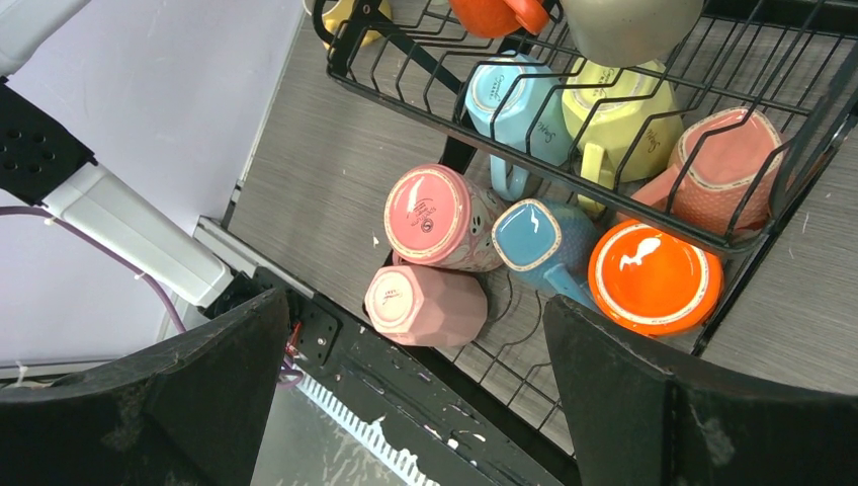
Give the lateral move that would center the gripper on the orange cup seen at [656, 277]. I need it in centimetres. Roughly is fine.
Probably 16 cm right.
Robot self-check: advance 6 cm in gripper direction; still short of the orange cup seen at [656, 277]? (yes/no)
yes
